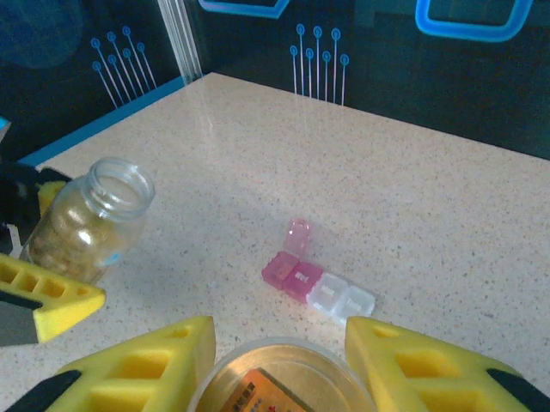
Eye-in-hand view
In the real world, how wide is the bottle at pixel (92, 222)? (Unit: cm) 4.7 centimetres
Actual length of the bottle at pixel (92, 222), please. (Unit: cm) 7.4 centimetres
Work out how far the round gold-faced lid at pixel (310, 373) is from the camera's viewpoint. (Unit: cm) 7.1 centimetres
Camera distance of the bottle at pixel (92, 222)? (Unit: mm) 176 millimetres
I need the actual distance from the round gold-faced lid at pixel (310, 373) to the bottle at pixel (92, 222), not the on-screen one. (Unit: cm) 15.0 centimetres
